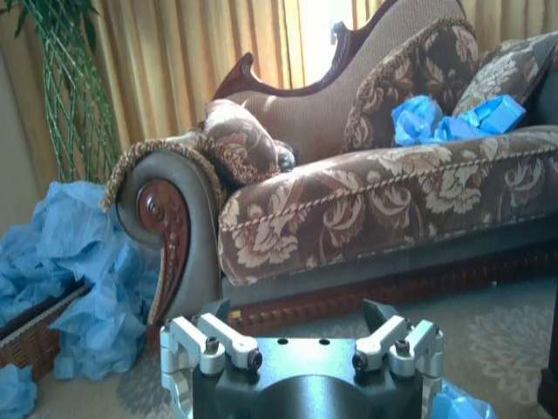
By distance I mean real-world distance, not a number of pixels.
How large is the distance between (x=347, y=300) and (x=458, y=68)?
117.9 cm

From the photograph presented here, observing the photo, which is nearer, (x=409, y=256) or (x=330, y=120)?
(x=409, y=256)

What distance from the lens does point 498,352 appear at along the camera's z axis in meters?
0.891

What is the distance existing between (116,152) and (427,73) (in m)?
2.034

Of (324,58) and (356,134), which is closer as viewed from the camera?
(356,134)

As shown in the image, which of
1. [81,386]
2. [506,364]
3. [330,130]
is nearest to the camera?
[506,364]

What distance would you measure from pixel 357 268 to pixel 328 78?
3.572 ft

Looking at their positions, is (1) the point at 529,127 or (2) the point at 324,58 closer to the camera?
(1) the point at 529,127

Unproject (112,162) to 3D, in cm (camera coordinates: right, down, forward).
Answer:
(-112.8, -24.0, 186.0)

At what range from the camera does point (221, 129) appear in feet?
3.323

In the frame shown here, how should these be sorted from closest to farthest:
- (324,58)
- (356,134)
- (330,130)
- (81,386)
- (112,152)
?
(81,386) < (356,134) < (330,130) < (112,152) < (324,58)

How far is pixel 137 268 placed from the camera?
124.3cm

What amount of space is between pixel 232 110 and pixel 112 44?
1.566m

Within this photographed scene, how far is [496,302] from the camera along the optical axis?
1078 millimetres

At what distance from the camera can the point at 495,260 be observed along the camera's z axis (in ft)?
3.412

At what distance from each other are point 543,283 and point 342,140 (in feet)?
3.250

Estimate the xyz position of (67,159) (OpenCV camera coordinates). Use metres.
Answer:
(-1.193, -0.216, 1.558)

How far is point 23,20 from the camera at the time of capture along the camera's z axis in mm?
1532

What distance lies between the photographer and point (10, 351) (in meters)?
1.002

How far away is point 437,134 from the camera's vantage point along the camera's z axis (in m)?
1.171

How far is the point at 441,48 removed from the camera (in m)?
1.512

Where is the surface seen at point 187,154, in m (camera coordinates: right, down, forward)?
(-0.304, -0.134, 0.898)

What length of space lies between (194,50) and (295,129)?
1.053 metres
